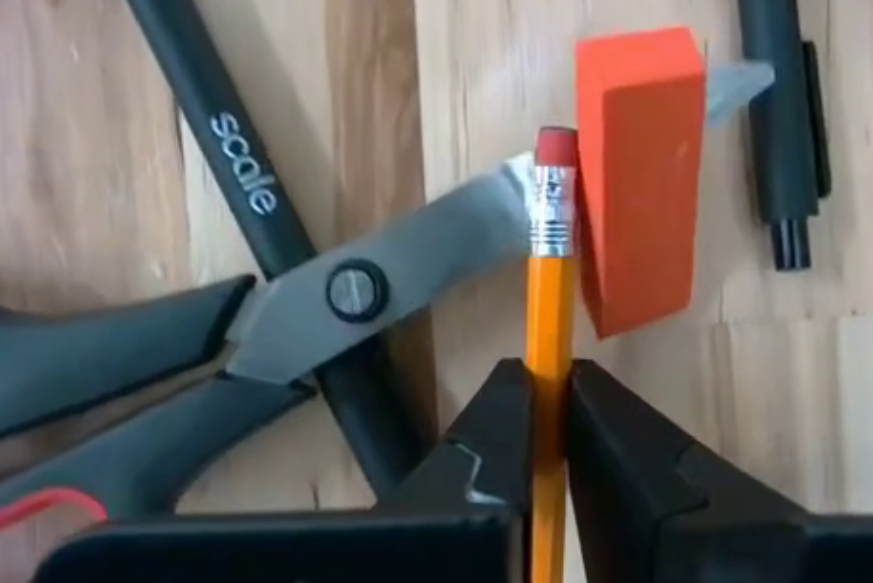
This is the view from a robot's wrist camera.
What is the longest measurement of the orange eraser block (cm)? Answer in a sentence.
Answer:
That's around 4.6 centimeters.
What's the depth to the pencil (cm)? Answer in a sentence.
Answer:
Its depth is about 9.5 centimeters.
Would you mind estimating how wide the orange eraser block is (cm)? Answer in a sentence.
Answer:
My estimate is 1.8 centimeters.
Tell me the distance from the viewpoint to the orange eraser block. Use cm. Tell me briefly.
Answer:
Somewhere near 8.7 centimeters.
